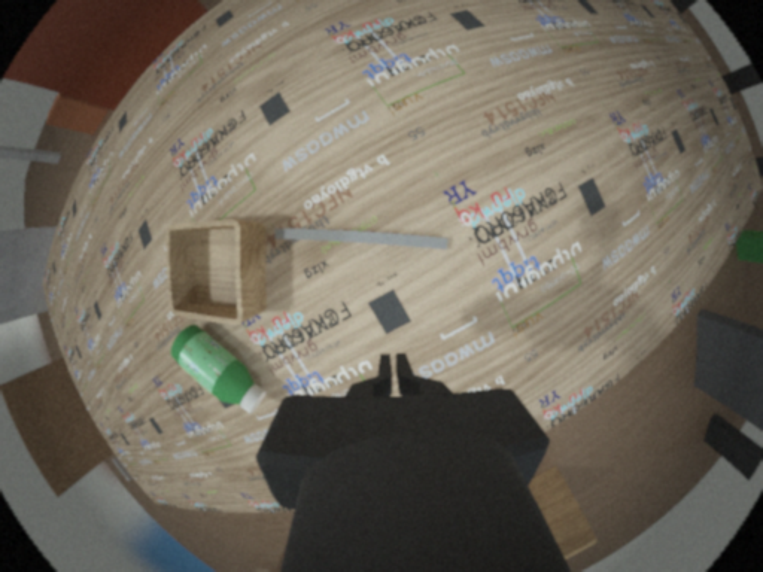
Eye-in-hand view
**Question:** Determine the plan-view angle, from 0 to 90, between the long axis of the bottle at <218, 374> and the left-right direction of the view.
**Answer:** Approximately 32°

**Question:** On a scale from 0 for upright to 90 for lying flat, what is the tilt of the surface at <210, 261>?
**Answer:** Approximately 90°

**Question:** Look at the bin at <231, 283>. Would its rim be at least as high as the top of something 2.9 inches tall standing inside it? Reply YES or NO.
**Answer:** NO

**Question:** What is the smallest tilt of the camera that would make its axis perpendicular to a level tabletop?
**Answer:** Approximately 10°

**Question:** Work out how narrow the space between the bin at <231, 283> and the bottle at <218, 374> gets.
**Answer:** Approximately 0.6 inches

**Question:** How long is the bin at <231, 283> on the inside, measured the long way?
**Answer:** Approximately 3.5 inches

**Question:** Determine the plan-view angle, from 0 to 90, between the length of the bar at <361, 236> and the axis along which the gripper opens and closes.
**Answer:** Approximately 4°

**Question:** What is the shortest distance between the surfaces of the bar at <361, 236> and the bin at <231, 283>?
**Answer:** Approximately 0.6 inches

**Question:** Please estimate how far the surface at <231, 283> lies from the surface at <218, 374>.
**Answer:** Approximately 3.7 inches

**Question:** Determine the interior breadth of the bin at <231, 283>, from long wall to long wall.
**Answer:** Approximately 3.2 inches

